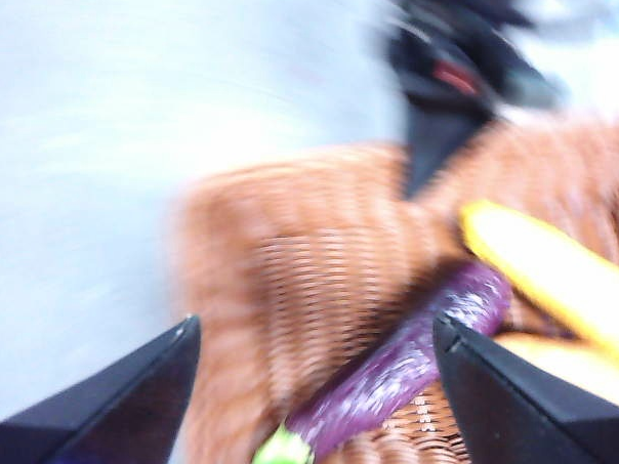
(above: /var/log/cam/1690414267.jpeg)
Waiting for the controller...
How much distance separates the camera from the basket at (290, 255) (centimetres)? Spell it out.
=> Twenty-eight centimetres.
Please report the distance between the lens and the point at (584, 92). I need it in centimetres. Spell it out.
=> Thirty-five centimetres.
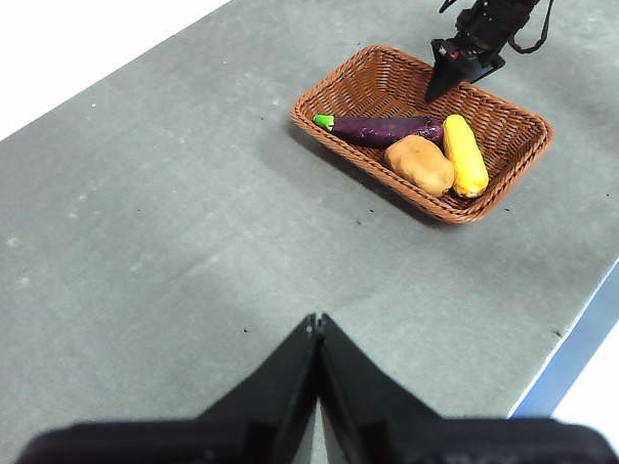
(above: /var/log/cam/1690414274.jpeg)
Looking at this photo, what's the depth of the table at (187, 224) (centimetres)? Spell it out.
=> Sixty-one centimetres.
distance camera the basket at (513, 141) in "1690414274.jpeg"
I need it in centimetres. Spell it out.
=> Sixty centimetres.
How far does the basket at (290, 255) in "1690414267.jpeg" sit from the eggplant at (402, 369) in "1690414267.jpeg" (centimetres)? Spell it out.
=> Nine centimetres.
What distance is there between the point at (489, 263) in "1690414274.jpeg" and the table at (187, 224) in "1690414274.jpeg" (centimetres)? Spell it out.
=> Thirty-eight centimetres.
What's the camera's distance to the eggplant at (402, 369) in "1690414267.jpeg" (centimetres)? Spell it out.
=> Twenty-four centimetres.
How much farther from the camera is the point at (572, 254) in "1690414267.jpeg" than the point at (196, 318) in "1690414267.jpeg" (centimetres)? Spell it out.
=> Sixteen centimetres.
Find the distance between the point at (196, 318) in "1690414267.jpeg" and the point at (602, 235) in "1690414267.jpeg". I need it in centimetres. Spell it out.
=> Twenty-nine centimetres.
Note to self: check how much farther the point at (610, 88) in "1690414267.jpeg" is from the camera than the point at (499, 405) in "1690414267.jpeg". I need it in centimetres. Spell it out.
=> Twenty-seven centimetres.
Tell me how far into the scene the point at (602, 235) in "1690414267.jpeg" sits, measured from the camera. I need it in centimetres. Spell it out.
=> Thirty centimetres.
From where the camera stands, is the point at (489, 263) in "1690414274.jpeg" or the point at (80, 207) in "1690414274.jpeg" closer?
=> The point at (489, 263) in "1690414274.jpeg".
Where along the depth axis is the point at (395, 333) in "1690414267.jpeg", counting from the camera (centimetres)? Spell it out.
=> Twenty-five centimetres.
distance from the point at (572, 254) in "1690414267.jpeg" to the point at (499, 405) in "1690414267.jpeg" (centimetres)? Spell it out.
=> Twenty-two centimetres.
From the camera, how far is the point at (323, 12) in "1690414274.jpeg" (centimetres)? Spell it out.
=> Eighty-five centimetres.
